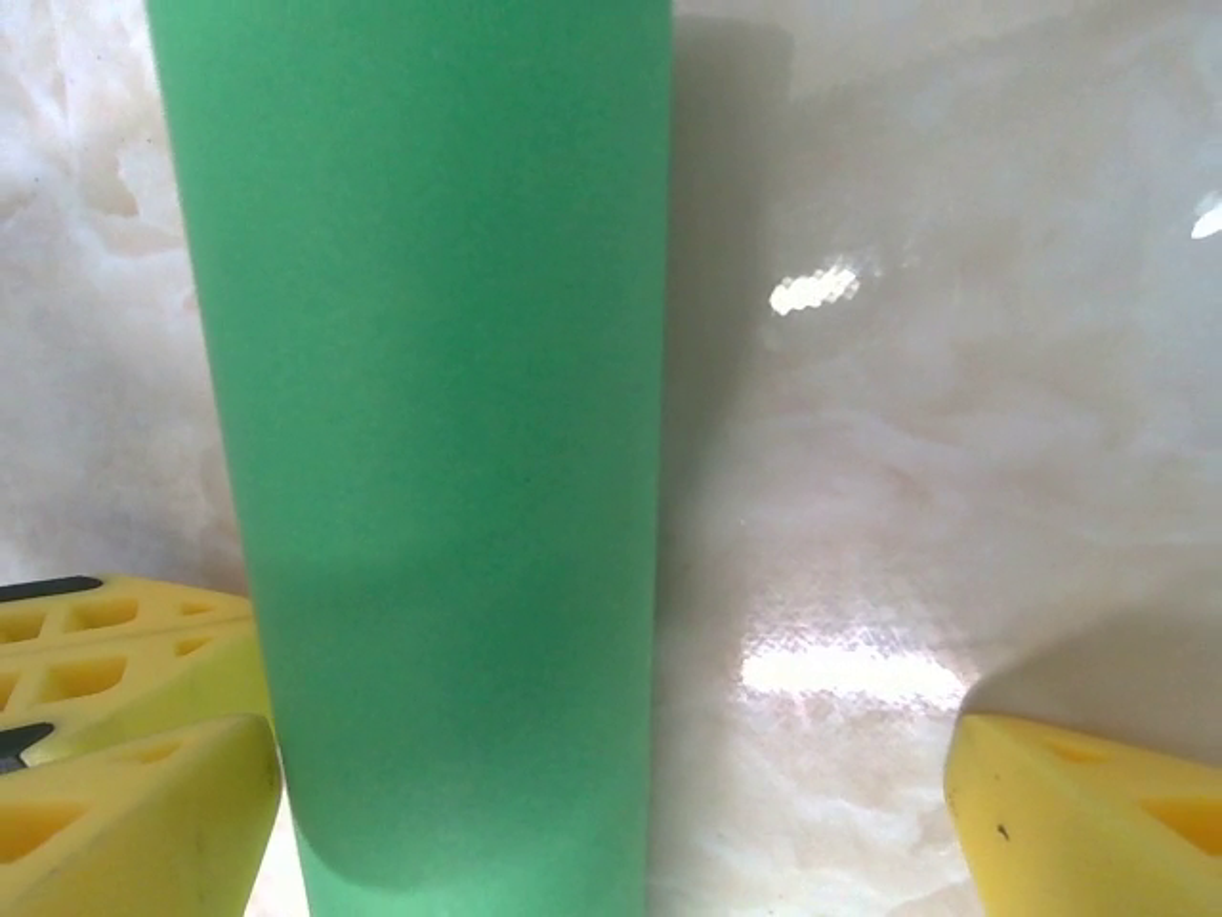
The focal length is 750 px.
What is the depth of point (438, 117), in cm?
5.8
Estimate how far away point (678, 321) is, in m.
0.092
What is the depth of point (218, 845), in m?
0.081
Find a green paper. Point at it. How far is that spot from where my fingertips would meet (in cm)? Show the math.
Where the fingertips would meet: at (616, 750), depth ≈ 9.3 cm
Green paper: at (422, 186), depth ≈ 6.0 cm
Ahead = object depth - fingertip depth = 6.0 - 9.3 = -3.3 cm
Right of the fingertips ≈ -1.6 cm
Down from the fingertips ≈ -5.8 cm
Distance = √(ahead² + right² + down²) = √((-3.3)² + (-1.6)² + (-5.8)²) = 6.9 cm
